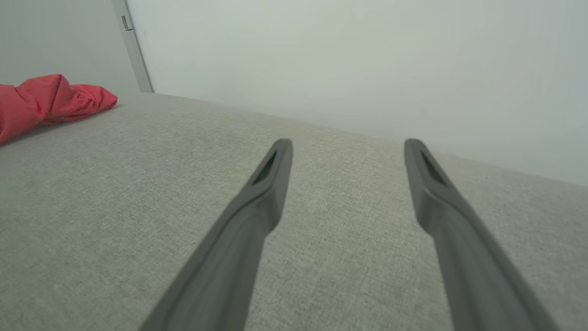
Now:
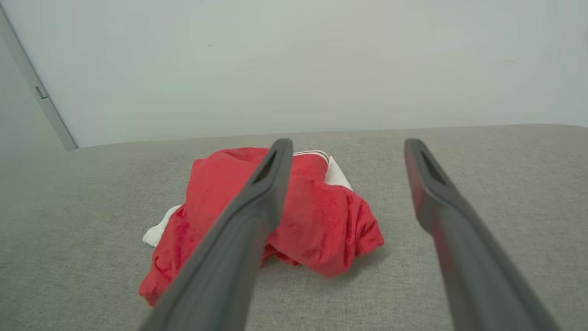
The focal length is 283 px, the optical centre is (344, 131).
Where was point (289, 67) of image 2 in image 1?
[410, 45]
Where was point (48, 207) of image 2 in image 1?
[45, 171]
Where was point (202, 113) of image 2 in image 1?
[282, 83]
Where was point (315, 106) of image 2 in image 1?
[430, 108]
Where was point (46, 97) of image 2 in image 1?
[132, 29]
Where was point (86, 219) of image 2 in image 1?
[66, 216]
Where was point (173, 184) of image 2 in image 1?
[206, 193]
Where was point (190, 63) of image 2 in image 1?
[282, 17]
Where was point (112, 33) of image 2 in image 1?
out of view
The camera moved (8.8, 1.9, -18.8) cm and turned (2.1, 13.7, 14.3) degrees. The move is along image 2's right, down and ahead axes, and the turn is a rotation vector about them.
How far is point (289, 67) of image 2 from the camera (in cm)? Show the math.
In image 1: (410, 45)
Lens distortion: small
Without the rotation = (410, 45) rotated by (-2.1, -13.7, -14.3) degrees = (320, 53)
Parallax in x = 320 − 289 = 31 px
Pixels from centre = 320 − 344 = -24 px
Depth = (focal length × move right − pixels from centre × move ahead) / parallax = (283 × 8.8 − (-24) × (-18.8)) / 31 = (2490.4 − 451.2) / 31 = 2039.2 / 31 = 65.8 cm
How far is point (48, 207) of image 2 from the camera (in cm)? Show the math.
In image 1: (45, 171)
Lens distortion: too large to triangulate
Estimated depth ≈ 37.2 cm
